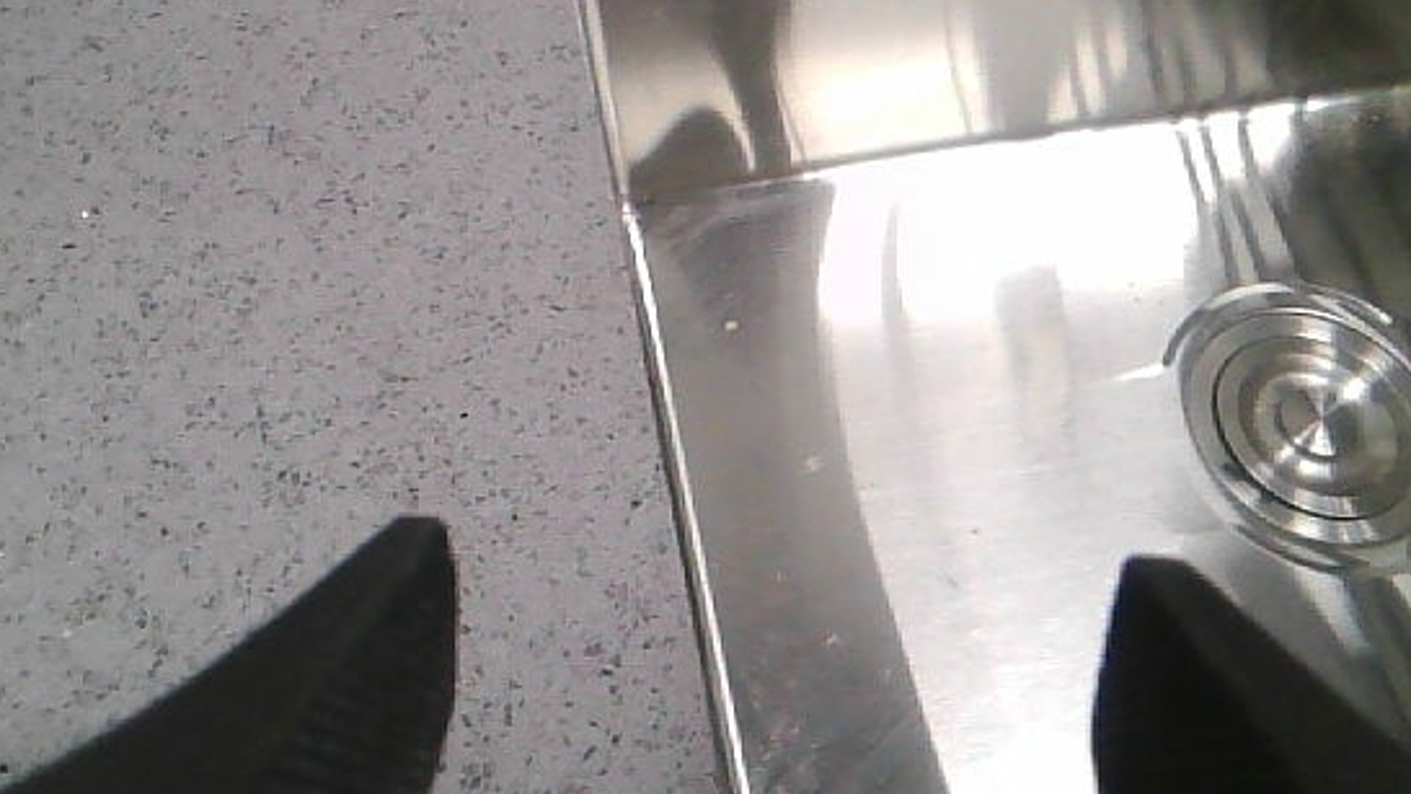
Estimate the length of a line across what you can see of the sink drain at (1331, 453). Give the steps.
Physical span: about 13.4 cm
Edge pixels: (1256, 285), (1383, 571)
Span in the image = sqrt((1383 - 1256)^2 + (571 - 285)^2) = 313 px
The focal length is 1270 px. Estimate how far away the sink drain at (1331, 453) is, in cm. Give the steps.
Distance = focal length * physical span / span in the image = 1270 * 13.4 / 313 = 54.4 cm
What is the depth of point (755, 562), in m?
0.518
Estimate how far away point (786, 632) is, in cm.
50.6
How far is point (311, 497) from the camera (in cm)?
31.2
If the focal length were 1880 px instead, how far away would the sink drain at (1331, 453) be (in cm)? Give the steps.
Distance = focal length * physical span / span in the image = 1880 * 13.4 / 313 = 80.5 cm
